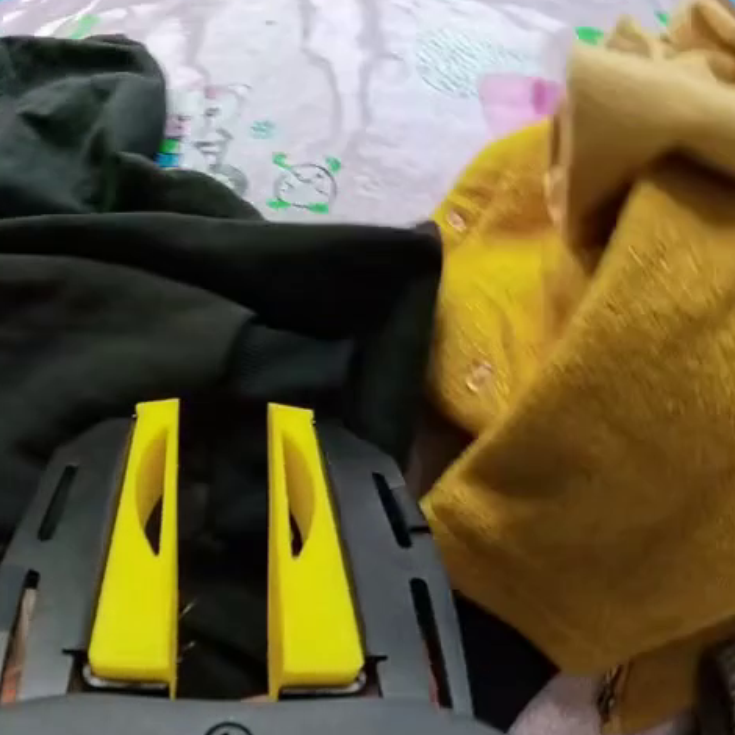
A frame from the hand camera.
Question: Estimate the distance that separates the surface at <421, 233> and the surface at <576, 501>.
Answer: 14.1cm

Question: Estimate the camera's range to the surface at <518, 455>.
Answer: 18.3cm

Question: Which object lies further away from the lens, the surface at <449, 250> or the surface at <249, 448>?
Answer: the surface at <449, 250>

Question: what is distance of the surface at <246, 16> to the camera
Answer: 41.8cm

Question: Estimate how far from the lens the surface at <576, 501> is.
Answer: 17.3cm

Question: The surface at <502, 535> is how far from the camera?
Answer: 20.0cm

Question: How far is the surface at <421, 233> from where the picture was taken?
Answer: 22.1cm

